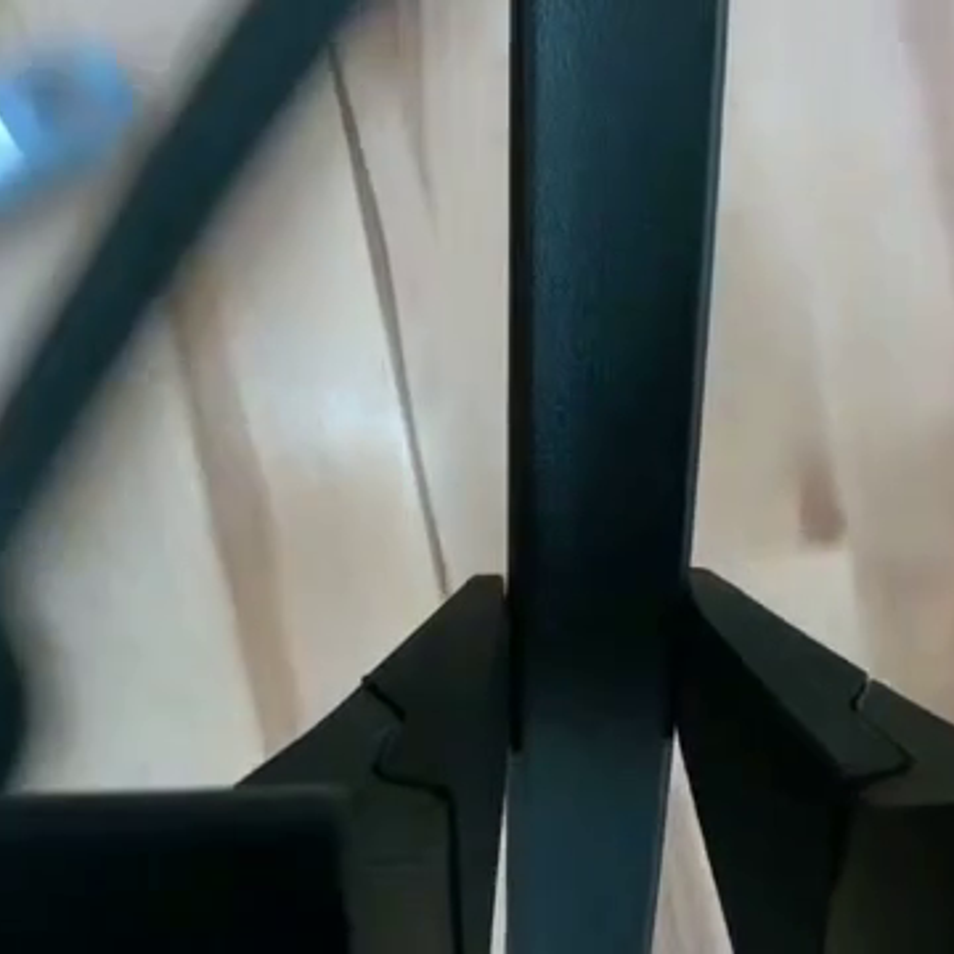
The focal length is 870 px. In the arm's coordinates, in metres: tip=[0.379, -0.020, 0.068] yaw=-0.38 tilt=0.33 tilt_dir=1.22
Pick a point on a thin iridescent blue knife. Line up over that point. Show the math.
Thin iridescent blue knife: pixel (19, 128)
Going straight down, the gripper lands at: (608, 624)
Offset right in the picture ≈ -0.109 m
Offset up in the picture ≈ 0.085 m
Picture right, in the arm's axes = (cos(yaw), sin(yaw)) = (cos(-0.38), sin(-0.38)) = (0.929, -0.371)
Picture up, in the arm's axes = (-sin(yaw), cos(yaw)) = (0.371, 0.929)
Move = offset right · picture right + offset up · picture up = -0.109 · (0.929, -0.371) + 0.085 · (0.371, 0.929) = (-0.070, 0.119) m
Goal = tip + move = (0.379, -0.020) + (-0.070, 0.119) = (0.309, 0.099) m
Distance to move = √((-0.070)² + 0.119²) = 0.138 m
Lined up already (within 0.02 m)? 0.138 ≥ 0.02, so no
